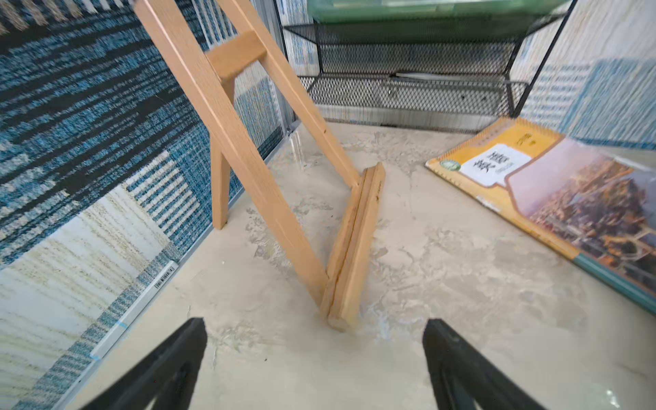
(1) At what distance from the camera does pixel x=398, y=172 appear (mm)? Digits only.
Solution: 367
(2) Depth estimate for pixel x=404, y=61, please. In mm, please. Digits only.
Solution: 408
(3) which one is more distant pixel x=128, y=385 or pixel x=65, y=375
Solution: pixel x=65, y=375
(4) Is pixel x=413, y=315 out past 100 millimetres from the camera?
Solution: Yes
